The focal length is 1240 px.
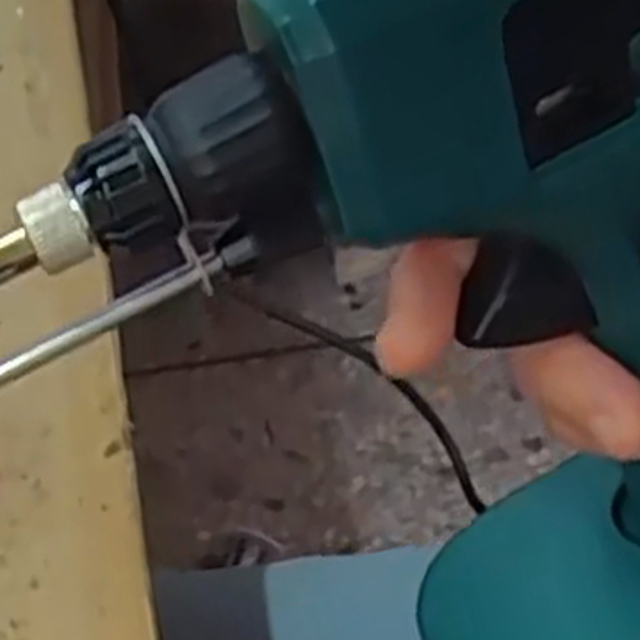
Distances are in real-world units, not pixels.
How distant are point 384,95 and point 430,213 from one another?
2.5 cm

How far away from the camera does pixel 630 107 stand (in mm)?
219

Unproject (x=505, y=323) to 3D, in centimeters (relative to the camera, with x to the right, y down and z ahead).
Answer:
(3.4, 0.1, 23.4)

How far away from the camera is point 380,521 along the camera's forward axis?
4.007 feet

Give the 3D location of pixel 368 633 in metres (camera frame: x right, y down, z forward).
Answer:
(0.016, 0.107, 0.417)

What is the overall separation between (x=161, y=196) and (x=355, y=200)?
0.107 ft

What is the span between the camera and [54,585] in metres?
0.267

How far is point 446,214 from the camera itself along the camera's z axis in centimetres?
21.1

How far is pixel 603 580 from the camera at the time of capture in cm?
27.8

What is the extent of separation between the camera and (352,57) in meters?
0.188

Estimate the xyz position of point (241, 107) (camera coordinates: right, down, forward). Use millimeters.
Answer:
(-12, -31, 188)

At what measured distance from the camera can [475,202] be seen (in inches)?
8.34

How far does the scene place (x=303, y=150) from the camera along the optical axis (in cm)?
19.3

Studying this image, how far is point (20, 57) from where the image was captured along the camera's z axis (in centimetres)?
38.1

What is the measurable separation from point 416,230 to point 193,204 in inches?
1.57
